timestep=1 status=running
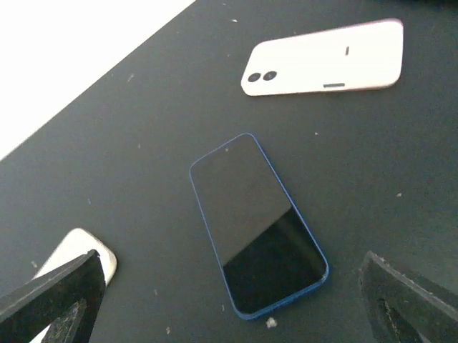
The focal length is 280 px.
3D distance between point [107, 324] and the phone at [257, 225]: 151 mm
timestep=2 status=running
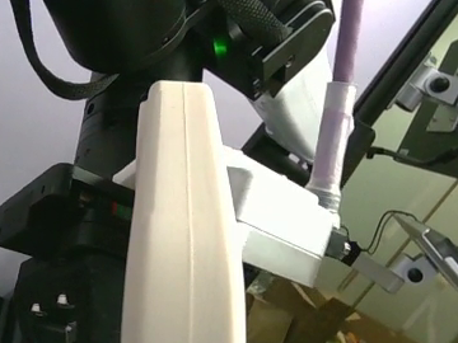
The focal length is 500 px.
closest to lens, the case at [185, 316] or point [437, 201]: The case at [185, 316]
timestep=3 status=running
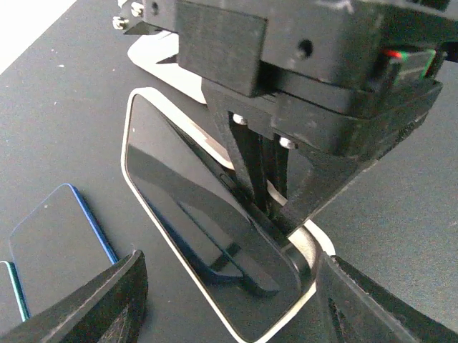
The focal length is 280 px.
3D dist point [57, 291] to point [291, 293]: 176 mm
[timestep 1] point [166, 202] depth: 273 mm
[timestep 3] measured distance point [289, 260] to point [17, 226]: 248 mm
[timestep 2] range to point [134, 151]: 205 mm
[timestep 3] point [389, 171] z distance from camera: 166 mm
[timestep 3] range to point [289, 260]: 109 mm
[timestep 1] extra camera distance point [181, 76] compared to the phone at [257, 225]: 159 mm
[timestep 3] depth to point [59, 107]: 330 mm
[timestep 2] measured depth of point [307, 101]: 373 mm
